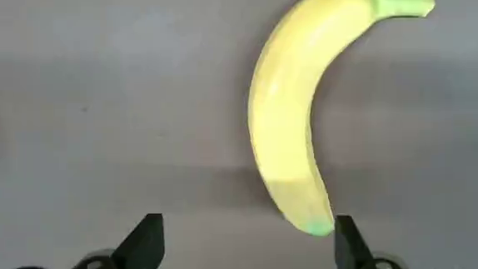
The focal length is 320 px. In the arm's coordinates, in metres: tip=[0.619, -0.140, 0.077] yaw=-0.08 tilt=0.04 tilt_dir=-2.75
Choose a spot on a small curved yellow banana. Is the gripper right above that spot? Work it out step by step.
Small curved yellow banana: at (331, 17)
Going straight down, the gripper lands at: (259, 183)
Offset right in the picture ≈ 0.043 m
Offset up in the picture ≈ 0.103 m
Picture right, in the arm's axes = (cos(yaw), sin(yaw)) = (cos(-0.08), sin(-0.08)) = (0.997, -0.080)
Picture up, in the arm's axes = (-sin(yaw), cos(yaw)) = (0.080, 0.997)
Move = offset right × picture right + offset up × picture up = 0.043 × (0.997, -0.080) + 0.103 × (0.080, 0.997) = (0.051, 0.099) m
Goal = tip + move = (0.619, -0.140) + (0.051, 0.099) = (0.670, -0.041) m
Length of the move = √(0.051² + 0.099²) = 0.111 m
Lined up (within 0.02 m)? 0.111 ≥ 0.02, so no
